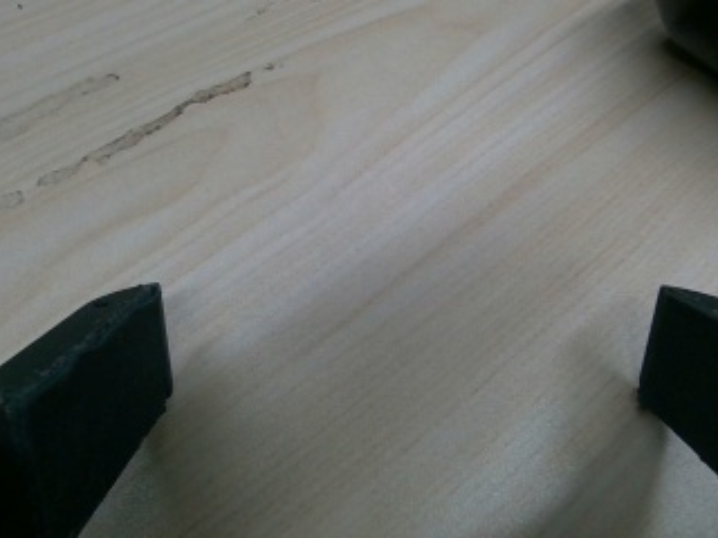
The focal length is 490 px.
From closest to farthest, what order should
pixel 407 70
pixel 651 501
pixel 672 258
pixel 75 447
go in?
pixel 75 447 < pixel 651 501 < pixel 672 258 < pixel 407 70

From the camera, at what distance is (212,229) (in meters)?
0.119

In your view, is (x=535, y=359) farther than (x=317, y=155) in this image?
No

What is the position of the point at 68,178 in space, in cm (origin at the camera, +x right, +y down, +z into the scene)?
(-7.5, -2.3, 12.5)

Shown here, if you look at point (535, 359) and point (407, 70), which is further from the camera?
point (407, 70)

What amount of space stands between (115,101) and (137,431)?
100 mm

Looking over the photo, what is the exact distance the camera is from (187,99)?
137 mm

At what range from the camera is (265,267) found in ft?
0.376

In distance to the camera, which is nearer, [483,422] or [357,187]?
[483,422]

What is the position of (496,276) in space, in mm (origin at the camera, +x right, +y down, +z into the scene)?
(32, 2, 114)

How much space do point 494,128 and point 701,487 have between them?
95 millimetres

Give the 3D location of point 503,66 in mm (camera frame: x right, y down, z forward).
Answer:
(43, -60, 144)

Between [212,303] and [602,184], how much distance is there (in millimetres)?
102

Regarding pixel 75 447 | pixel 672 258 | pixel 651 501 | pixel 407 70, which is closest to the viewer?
pixel 75 447

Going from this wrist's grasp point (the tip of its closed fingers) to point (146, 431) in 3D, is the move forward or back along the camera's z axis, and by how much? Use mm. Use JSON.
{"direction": "back", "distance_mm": 35}

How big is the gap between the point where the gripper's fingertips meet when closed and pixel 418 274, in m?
0.007

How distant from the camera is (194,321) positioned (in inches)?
4.29

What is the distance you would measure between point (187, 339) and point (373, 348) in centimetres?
4.1

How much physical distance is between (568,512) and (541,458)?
0.035ft

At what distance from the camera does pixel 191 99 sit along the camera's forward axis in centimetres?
13.7

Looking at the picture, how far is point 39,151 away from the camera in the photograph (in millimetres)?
128

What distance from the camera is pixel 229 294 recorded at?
0.112 metres

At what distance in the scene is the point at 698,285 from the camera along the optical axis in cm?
11.5

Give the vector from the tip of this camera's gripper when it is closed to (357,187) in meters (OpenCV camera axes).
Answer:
(-0.010, -0.028, 0.011)

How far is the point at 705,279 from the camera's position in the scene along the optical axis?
115mm

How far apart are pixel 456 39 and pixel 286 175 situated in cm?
7.1

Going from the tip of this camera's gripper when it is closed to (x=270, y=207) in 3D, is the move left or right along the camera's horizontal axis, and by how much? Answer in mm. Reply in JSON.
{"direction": "left", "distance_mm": 32}
